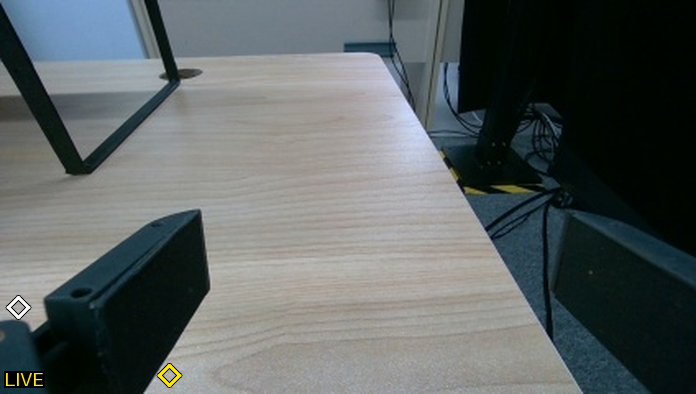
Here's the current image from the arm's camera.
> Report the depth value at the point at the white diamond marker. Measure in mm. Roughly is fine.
The camera is 153 millimetres from the point at the white diamond marker.
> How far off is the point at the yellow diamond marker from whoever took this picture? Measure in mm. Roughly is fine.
The depth is 128 millimetres.
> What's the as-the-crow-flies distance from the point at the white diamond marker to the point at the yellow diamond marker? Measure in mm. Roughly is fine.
Close to 83 millimetres.
